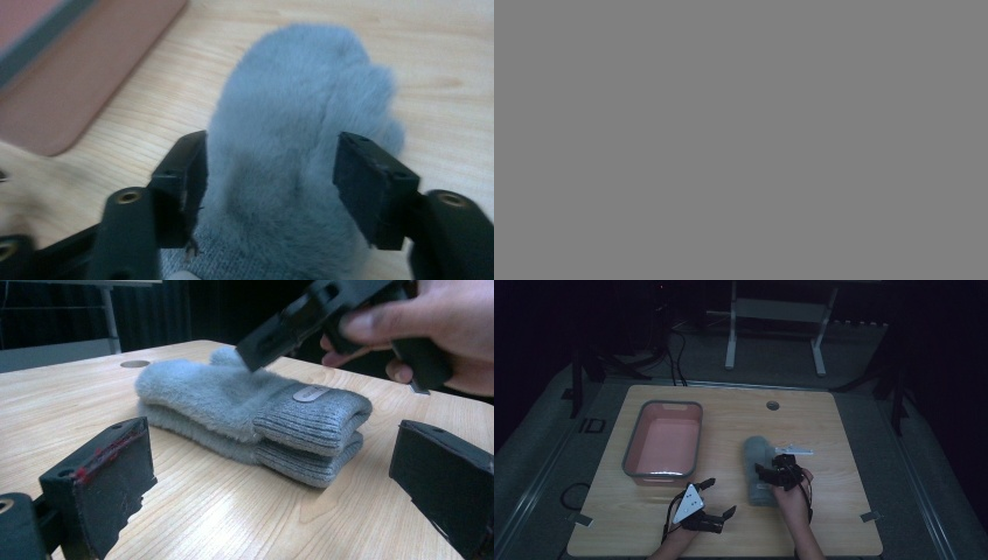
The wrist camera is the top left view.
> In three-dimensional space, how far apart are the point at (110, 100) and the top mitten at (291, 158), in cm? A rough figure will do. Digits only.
22
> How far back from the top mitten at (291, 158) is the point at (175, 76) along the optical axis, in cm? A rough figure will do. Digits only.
14
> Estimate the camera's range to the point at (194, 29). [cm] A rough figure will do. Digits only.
28
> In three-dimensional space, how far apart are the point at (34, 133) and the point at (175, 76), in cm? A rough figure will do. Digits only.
13
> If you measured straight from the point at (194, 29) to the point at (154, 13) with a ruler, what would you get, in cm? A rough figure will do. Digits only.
4
